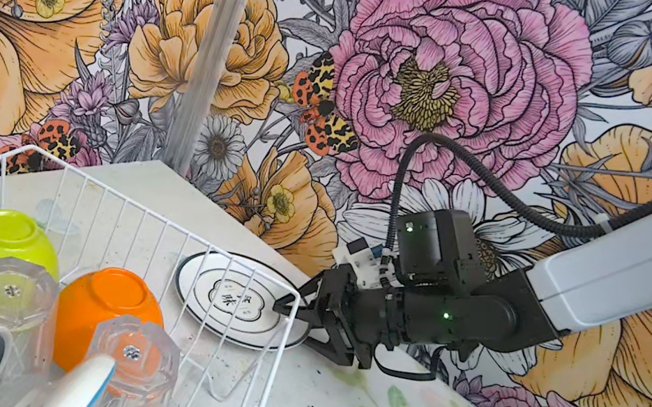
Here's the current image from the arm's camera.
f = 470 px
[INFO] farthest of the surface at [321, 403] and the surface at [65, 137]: The surface at [65, 137].
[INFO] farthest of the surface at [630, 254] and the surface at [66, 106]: The surface at [66, 106].
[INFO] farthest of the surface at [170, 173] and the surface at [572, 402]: The surface at [170, 173].
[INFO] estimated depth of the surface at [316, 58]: 31 in.
